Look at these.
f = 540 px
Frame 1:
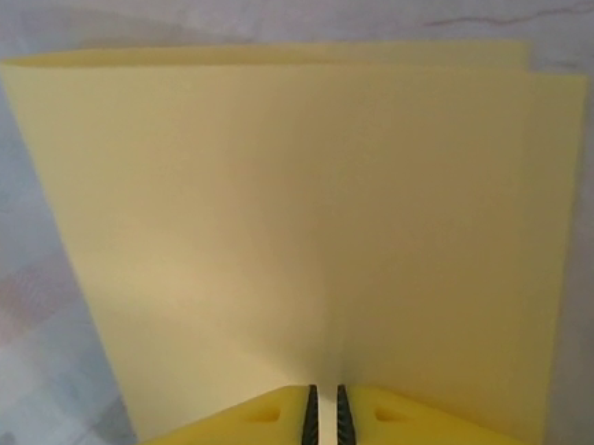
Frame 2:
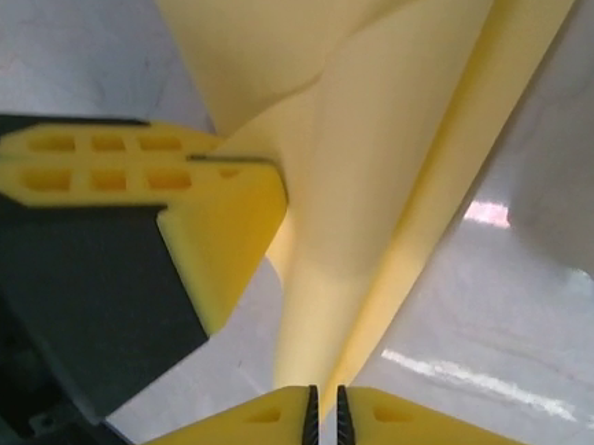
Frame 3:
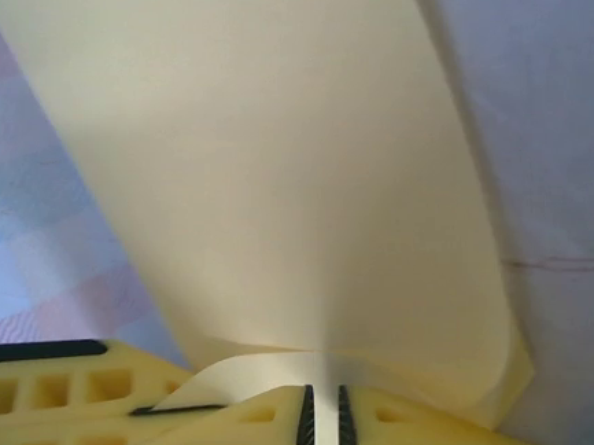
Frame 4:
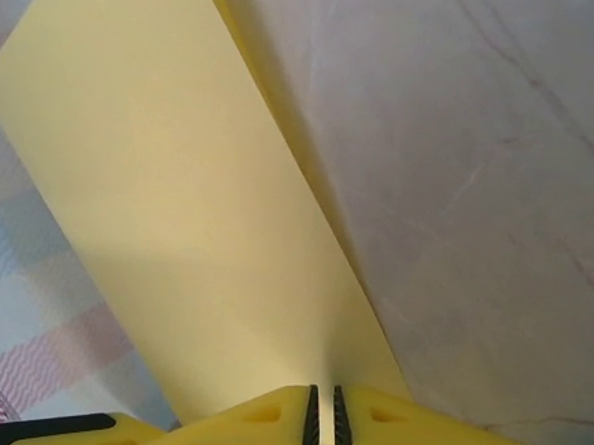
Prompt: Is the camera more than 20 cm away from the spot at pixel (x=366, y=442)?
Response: No

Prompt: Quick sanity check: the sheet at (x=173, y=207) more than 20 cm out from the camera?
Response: No

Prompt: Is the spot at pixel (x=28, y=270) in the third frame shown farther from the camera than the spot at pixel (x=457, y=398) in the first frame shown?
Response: Yes

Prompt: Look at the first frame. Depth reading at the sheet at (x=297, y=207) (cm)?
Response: 7.9

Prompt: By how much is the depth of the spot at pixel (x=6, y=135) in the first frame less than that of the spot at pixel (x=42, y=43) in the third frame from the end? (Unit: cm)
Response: 6.4

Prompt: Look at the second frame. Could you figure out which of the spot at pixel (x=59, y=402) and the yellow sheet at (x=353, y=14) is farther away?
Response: spot at pixel (x=59, y=402)

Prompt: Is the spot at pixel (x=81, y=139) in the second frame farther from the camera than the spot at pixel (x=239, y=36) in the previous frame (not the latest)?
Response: Yes

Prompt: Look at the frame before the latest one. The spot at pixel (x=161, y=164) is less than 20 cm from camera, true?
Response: Yes

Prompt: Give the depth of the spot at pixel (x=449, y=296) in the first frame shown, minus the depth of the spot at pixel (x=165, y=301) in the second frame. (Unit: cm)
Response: -4.4

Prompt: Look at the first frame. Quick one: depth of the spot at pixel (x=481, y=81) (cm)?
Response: 5.6

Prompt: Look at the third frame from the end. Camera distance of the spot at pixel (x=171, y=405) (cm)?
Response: 26.7

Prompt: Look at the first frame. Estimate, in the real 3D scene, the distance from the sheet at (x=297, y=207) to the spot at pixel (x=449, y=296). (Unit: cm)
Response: 2.5

